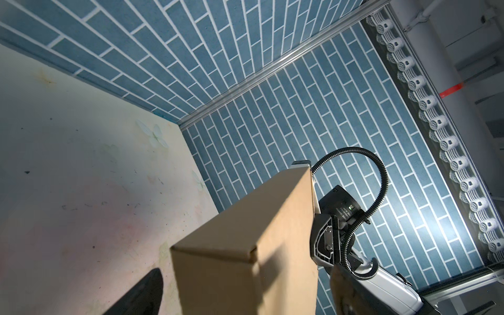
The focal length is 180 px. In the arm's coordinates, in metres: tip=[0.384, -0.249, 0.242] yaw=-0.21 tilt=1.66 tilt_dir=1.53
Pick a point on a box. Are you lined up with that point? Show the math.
Box: pixel (245, 268)
Spot straight below the gripper: (243, 274)
Gap right in the picture ~ -0.022 m
Gap up in the picture ~ -0.023 m (as if seen from straight overhead; perspective puts the point's pixel above the landing spot)
Picture right, in the arm's axes = (cos(yaw), sin(yaw)) = (cos(-0.21), sin(-0.21)) = (0.978, -0.208)
Picture up, in the arm's axes = (-sin(yaw), cos(yaw)) = (0.208, 0.978)
Move = gap right * picture right + gap up * picture up = -0.022 * (0.978, -0.208) + (-0.023) * (0.208, 0.978) = (-0.026, -0.018) m
New position = tip + move = (0.384, -0.249) + (-0.026, -0.018) = (0.358, -0.267) m
Distance to move = sqrt((-0.026)**2 + (-0.018)**2) = 0.032 m
Lined up (within 0.02 m)? 0.032 >= 0.02, so no
